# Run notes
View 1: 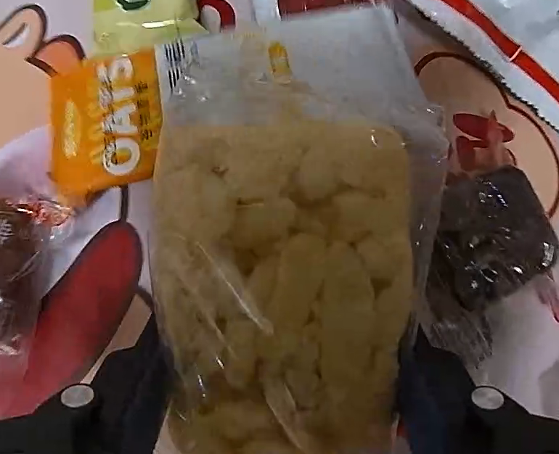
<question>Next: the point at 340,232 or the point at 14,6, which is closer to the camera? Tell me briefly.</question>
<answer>The nearer one is the point at 340,232.</answer>
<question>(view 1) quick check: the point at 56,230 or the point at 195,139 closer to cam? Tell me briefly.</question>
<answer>The point at 195,139, I think.</answer>
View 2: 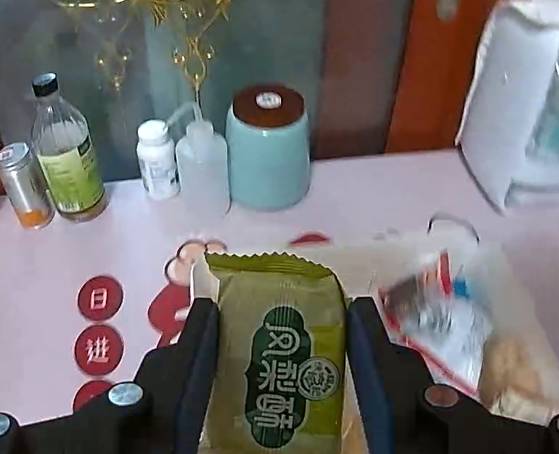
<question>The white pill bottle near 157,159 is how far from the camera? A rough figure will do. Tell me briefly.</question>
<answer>I'd estimate 53 centimetres.</answer>
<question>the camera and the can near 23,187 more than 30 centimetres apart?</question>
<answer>yep</answer>
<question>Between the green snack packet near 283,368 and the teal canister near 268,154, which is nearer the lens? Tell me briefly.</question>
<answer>The green snack packet is closer.</answer>
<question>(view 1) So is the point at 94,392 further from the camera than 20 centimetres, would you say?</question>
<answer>nope</answer>
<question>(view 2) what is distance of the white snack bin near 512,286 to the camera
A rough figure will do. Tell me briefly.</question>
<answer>40 centimetres or so.</answer>
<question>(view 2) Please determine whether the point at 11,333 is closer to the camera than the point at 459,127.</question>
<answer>yep</answer>
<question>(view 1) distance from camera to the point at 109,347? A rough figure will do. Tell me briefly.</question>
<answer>It's roughly 13 centimetres from the lens.</answer>
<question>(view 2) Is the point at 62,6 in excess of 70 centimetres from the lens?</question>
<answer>nope</answer>
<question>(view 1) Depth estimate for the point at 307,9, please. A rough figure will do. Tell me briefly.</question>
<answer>The camera is 14 centimetres from the point at 307,9.</answer>
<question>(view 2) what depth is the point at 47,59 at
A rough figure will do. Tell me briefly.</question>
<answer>I'd say 49 centimetres.</answer>
